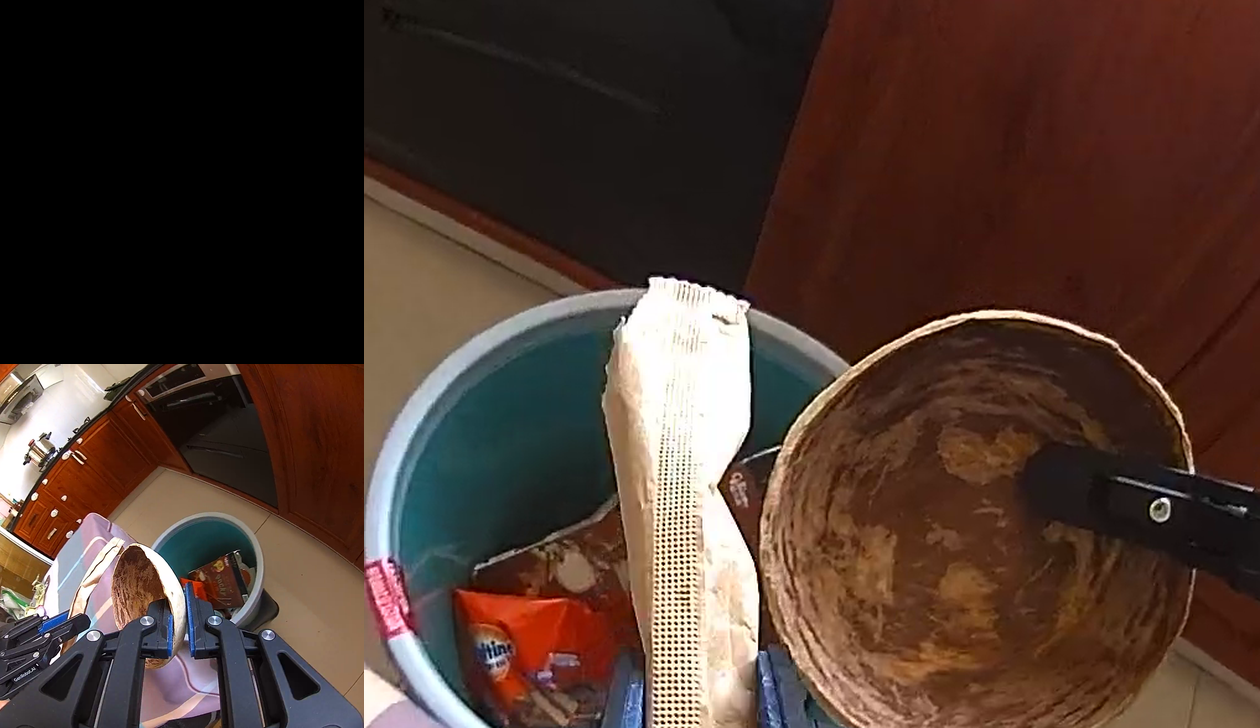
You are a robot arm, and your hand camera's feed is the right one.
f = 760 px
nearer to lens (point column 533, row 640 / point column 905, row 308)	point column 533, row 640
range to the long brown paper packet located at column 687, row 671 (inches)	4.2
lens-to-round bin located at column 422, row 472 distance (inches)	11.1
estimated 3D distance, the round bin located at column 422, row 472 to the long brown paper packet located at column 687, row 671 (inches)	8.9
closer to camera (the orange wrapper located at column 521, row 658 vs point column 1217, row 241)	orange wrapper located at column 521, row 658
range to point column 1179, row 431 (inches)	6.5
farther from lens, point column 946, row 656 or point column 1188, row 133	point column 1188, row 133
